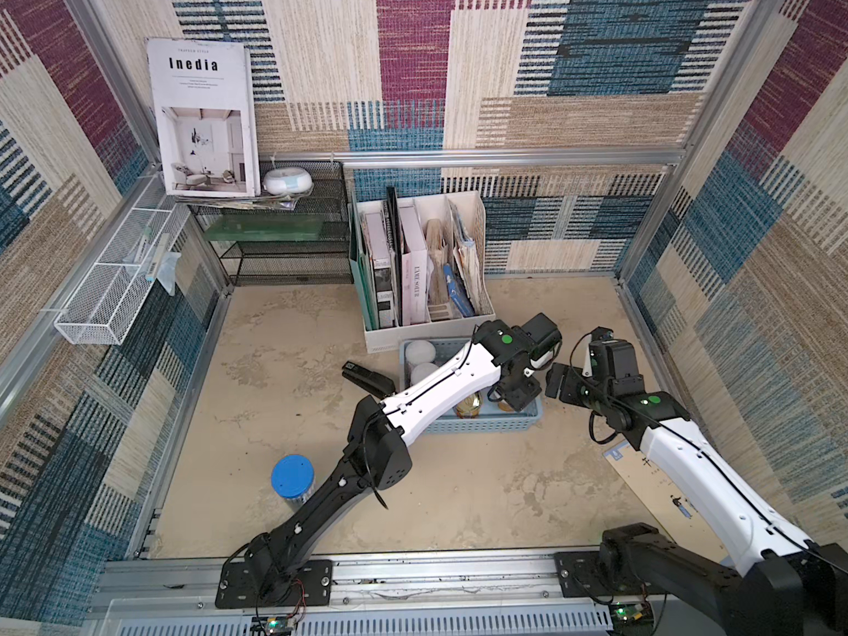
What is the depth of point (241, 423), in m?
0.952
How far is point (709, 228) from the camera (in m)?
0.918
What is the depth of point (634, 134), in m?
0.946
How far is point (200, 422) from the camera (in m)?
0.961
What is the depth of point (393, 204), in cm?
94.9
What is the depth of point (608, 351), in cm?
63.8
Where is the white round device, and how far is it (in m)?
(278, 180), 0.896 m
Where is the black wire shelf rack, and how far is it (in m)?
(304, 244), 1.180 m
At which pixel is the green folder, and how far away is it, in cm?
(363, 268), 86.7 cm
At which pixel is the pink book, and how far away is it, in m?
(413, 237), 0.964 m
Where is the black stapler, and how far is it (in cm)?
(376, 383), 96.1 cm
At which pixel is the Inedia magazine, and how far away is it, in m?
(208, 109), 0.782 m
